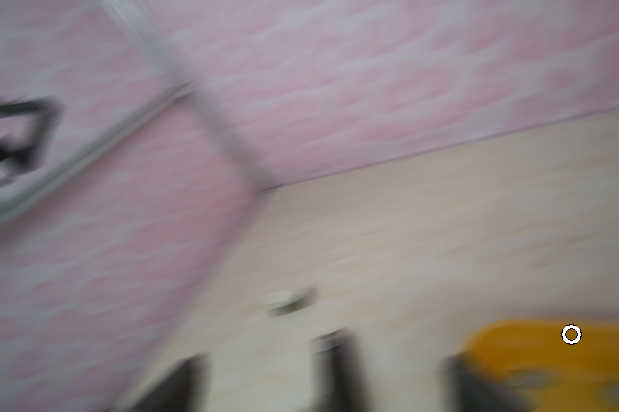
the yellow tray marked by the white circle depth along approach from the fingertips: 8.3 cm
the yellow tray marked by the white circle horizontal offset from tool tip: Right: 20.7 cm
